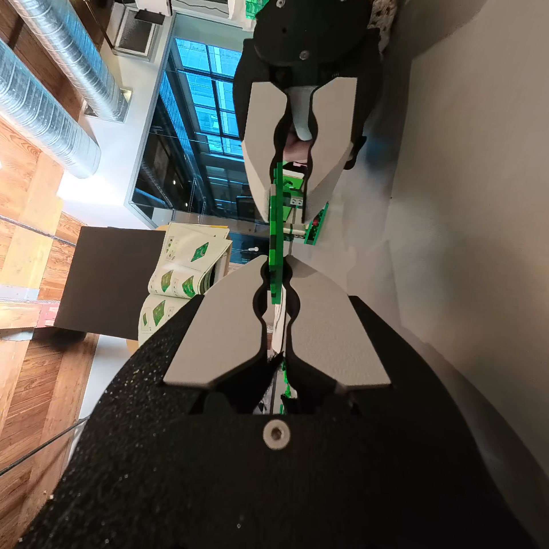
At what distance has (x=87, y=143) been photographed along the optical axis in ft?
8.261

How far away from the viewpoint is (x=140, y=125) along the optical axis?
289.1 centimetres

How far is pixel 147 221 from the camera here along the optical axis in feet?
10.678

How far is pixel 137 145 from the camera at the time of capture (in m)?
2.841

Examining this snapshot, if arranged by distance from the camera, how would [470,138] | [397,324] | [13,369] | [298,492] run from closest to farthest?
[298,492], [470,138], [397,324], [13,369]

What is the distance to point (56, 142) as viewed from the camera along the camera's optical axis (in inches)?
86.10

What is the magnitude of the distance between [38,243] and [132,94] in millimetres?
2144

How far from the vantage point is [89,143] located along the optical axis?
2.559 meters

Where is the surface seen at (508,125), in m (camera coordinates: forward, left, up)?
(0.081, -0.082, 0.052)

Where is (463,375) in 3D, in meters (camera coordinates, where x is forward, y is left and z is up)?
(0.085, -0.069, -0.037)

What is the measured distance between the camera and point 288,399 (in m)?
0.296

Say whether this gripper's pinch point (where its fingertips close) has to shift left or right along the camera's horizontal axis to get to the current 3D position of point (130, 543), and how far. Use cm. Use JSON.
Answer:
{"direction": "left", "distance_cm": 2.3}

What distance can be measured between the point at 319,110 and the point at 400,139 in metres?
0.055

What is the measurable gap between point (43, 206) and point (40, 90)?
120.6cm

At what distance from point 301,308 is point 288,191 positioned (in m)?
0.242

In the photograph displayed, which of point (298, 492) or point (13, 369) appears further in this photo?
point (13, 369)

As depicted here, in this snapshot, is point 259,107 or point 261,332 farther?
point 259,107

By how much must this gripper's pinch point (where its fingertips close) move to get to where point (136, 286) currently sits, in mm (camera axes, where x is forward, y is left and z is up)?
(447, 355, -41)

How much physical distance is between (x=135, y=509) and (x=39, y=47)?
435.1 centimetres

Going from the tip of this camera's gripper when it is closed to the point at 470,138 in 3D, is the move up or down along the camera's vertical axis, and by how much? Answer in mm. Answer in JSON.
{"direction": "up", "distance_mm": 47}

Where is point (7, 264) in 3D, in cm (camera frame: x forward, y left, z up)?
(244.2, 283.3, 10.5)

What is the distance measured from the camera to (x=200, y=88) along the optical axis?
435.4 cm

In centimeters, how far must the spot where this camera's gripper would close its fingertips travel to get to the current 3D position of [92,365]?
469.6

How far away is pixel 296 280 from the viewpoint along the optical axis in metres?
0.105

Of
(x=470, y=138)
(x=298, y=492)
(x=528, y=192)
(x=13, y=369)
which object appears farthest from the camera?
(x=13, y=369)

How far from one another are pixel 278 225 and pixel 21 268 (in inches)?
140.98

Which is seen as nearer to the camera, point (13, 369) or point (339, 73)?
point (339, 73)
